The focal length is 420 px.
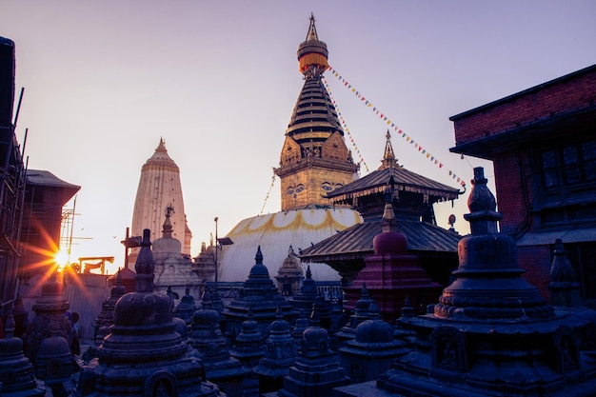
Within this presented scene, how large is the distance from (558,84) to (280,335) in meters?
8.16

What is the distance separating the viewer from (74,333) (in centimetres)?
1237

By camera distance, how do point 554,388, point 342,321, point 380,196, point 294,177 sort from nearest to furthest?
point 554,388
point 342,321
point 380,196
point 294,177

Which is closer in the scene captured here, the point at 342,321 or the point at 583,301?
the point at 583,301

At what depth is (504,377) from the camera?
13.1 ft

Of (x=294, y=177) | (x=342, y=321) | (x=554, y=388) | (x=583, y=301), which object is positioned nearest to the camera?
(x=554, y=388)

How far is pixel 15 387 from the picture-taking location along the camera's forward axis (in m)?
5.58

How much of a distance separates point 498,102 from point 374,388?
8.31 metres

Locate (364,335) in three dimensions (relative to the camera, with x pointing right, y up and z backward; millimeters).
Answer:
(1203, -2493, -7719)

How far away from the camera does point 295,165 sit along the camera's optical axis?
41.6 metres

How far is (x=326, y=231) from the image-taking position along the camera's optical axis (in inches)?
1407

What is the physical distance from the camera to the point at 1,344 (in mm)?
5898

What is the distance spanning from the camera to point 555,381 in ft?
13.0

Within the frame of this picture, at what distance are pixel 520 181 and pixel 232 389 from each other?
27.4 ft

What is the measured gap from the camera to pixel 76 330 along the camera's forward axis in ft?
45.7

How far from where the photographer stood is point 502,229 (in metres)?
11.0

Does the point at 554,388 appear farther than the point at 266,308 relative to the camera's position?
No

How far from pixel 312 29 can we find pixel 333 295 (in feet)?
111

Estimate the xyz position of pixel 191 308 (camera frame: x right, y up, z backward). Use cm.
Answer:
(-355, -370, -1421)

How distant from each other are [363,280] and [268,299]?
3.27 metres

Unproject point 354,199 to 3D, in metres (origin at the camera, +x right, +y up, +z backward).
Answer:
(2.70, -0.05, -20.23)

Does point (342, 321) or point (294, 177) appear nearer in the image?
point (342, 321)

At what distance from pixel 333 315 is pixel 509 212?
20.1ft
